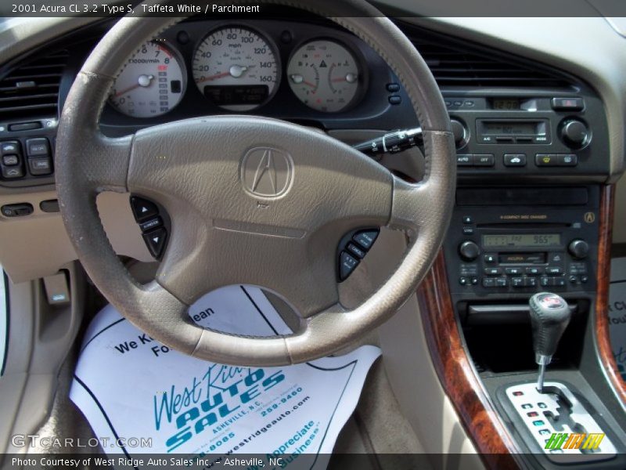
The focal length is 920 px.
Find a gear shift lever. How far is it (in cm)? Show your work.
Position in the image: (547, 328)
Endpoints: (540, 392), (551, 294)
Span in pixels = sqrt((551 - 540)^2 + (392 - 294)^2) = 99 px
True span ≈ 11.9 cm
Depth = focal length * true span / span in pixels = 920 * 11.9 / 99 = 110.6 cm
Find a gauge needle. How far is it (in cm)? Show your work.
Position in the image: (139, 83)
Endpoints: (115, 96), (153, 76)
Span in pixels = sqrt((153 - 115)^2 + (96 - 76)^2) = 43 px
True span ≈ 5.4 cm
Depth = focal length * true span / span in pixels = 920 * 5.4 / 43 = 115.5 cm
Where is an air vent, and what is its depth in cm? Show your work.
Position in the image: (478, 68)
Endpoints: (417, 49), (567, 85)
Span in pixels = sqrt((567 - 417)^2 + (85 - 49)^2) = 154 px
True span ≈ 20.3 cm
Depth = focal length * true span / span in pixels = 920 * 20.3 / 154 = 121.3 cm
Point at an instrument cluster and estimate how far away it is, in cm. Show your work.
Position in the image: (240, 73)
Endpoints: (116, 80), (365, 68)
Span in pixels = sqrt((365 - 116)^2 + (80 - 68)^2) = 249 px
True span ≈ 31.3 cm
Depth = focal length * true span / span in pixels = 920 * 31.3 / 249 = 115.6 cm
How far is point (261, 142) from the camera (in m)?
0.96
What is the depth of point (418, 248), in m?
0.97
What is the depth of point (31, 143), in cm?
108.8
